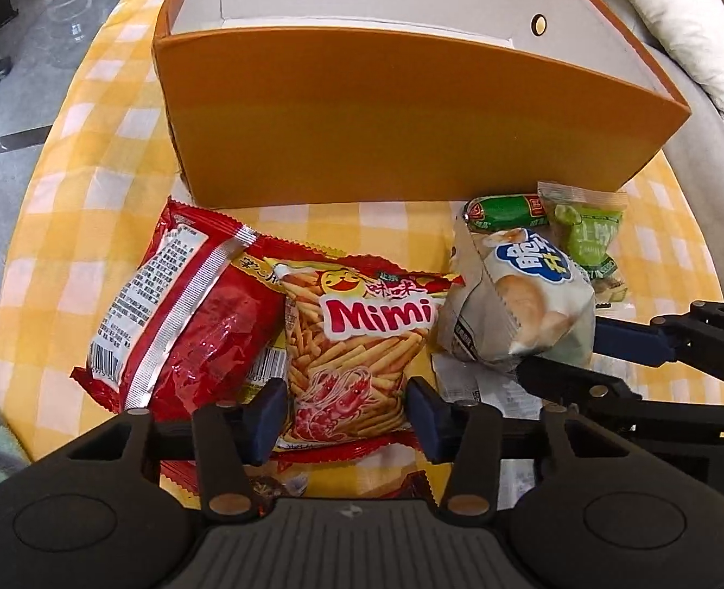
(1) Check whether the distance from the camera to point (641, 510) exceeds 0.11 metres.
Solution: no
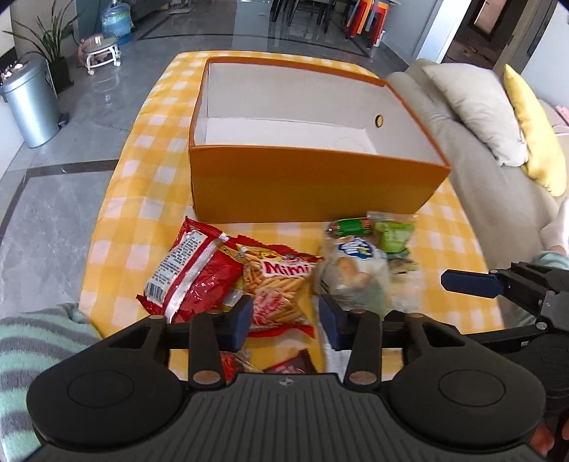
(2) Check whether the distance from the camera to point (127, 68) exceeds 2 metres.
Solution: no
